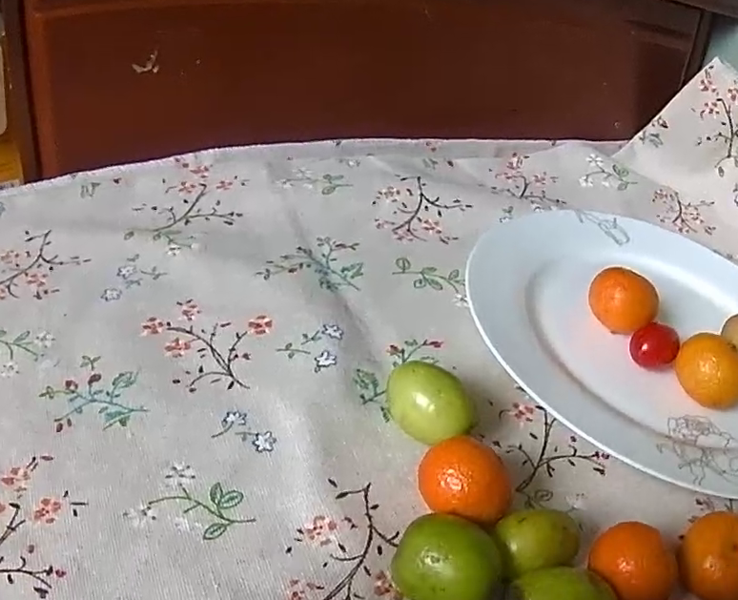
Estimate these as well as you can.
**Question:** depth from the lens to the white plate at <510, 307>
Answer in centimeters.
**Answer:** 31.6

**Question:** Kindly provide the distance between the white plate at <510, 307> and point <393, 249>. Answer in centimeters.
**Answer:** 7.4

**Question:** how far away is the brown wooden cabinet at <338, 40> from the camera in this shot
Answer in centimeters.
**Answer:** 39.0

